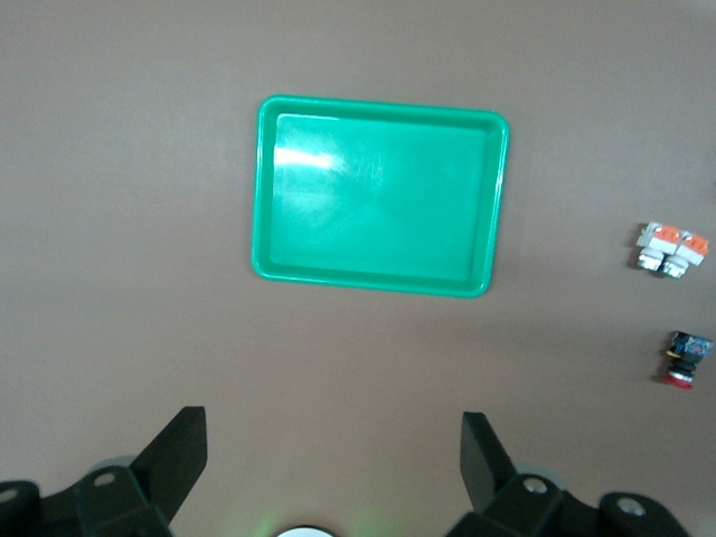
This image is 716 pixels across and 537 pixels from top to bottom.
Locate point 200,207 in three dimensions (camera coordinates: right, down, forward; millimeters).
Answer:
(-234, -96, 629)

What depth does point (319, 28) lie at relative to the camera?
58.2 cm

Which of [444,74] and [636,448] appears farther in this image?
[636,448]

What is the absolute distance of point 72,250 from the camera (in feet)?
2.121

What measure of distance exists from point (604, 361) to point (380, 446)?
36.4 centimetres

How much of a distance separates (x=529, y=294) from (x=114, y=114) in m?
0.651

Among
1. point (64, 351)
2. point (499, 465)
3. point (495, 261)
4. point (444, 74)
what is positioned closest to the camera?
point (499, 465)

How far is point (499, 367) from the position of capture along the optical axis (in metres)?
0.653

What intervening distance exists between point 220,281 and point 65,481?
1.449 ft

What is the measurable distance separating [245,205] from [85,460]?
50.3 cm

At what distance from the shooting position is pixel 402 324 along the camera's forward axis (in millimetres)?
647

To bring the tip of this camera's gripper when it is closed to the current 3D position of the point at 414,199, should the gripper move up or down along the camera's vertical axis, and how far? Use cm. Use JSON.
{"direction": "up", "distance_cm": 16.7}

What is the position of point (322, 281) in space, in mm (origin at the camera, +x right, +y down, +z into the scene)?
(-55, 11, 619)

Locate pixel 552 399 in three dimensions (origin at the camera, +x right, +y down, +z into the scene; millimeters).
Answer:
(290, 193, 658)

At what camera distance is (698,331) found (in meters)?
0.634

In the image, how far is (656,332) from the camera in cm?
63.7

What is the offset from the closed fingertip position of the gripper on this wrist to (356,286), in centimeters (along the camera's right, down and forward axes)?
(0.3, -4.3, 45.4)

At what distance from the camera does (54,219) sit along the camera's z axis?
64.0 centimetres

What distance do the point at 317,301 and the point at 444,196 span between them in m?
0.240

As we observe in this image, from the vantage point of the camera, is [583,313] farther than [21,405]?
No

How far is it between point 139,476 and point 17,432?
0.798m

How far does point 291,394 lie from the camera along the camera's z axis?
672mm

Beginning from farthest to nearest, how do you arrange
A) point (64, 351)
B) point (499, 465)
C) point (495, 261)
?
1. point (64, 351)
2. point (495, 261)
3. point (499, 465)

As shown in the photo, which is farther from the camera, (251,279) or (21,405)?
(21,405)

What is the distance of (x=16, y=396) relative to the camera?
69.0 centimetres

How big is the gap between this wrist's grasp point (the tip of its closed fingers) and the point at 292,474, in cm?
60.2

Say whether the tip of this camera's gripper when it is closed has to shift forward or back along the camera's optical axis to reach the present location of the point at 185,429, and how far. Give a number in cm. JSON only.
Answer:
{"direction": "back", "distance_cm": 3.1}
